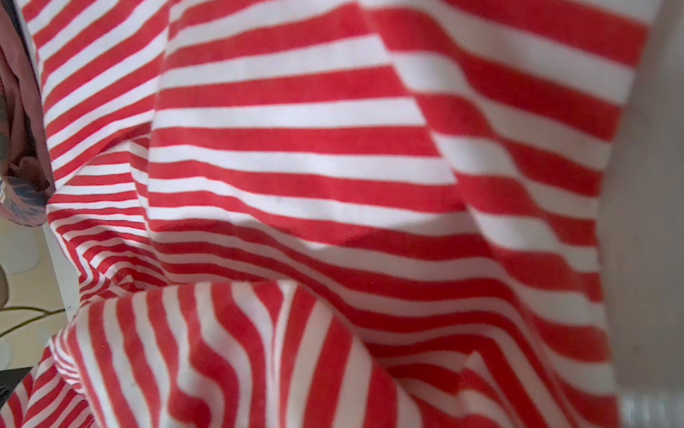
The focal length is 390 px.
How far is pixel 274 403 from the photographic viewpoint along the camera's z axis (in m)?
0.079

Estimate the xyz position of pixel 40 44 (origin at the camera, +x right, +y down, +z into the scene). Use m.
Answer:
(-0.121, -0.063, 0.186)

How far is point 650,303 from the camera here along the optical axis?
2.25 inches

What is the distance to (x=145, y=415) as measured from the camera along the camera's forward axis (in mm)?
91

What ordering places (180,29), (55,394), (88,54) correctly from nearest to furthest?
(180,29)
(88,54)
(55,394)

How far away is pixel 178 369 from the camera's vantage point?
0.297 ft

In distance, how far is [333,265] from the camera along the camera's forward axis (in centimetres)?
8.9

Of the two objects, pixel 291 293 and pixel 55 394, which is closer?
pixel 291 293

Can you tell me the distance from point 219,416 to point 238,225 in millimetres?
44

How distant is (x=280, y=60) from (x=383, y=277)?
1.83 inches

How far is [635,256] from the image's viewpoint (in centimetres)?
5.8

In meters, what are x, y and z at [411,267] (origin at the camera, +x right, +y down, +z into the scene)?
(0.015, 0.010, 0.078)

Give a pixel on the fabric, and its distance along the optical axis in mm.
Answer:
(337, 159), 80 mm

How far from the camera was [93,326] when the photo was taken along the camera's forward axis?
105mm

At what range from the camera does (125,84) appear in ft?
0.530

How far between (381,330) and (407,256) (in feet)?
0.062

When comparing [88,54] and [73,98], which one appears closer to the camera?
[88,54]

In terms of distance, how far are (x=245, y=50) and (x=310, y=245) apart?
0.135 feet
